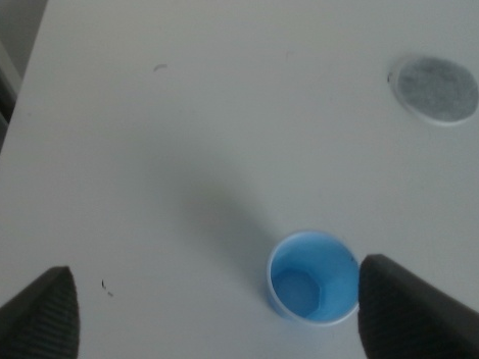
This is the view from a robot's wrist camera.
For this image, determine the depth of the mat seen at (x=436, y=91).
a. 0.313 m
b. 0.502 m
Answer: b
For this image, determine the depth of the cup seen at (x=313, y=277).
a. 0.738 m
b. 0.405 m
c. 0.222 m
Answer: b
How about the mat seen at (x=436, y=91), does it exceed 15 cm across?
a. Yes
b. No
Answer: b
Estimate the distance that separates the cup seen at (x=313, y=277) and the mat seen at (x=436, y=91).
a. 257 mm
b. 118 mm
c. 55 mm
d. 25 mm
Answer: a
